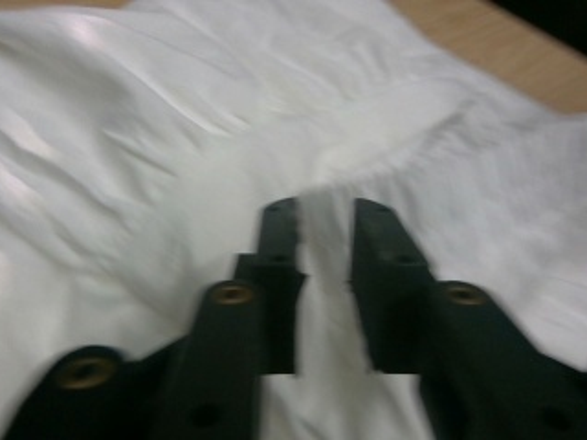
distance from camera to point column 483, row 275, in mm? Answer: 226
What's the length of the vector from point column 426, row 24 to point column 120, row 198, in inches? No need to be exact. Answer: 14
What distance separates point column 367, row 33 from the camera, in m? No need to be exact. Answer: 0.36
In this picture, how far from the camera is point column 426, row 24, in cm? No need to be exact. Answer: 40
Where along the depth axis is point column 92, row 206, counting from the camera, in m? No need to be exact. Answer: 0.21
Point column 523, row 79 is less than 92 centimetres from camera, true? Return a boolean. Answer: True
